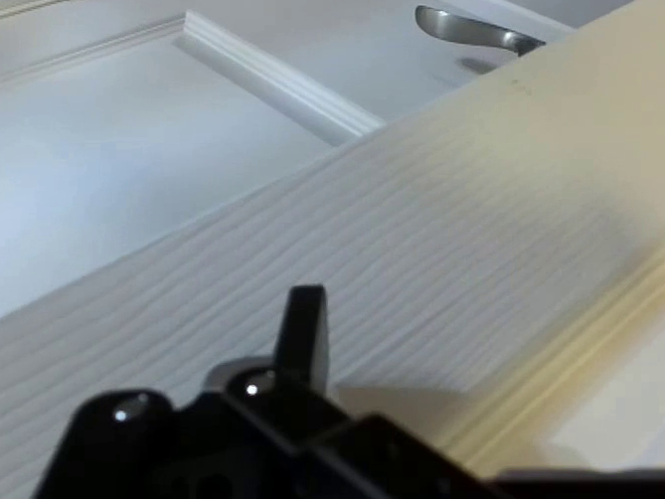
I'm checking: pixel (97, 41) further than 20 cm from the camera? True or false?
true
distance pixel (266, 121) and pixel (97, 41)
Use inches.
approx. 7.4 in
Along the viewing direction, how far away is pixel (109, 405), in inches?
approx. 4.3 in
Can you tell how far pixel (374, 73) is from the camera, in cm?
approx. 53.6 cm
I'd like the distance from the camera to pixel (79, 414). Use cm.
approx. 11.0 cm
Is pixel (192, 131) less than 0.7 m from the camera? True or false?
true
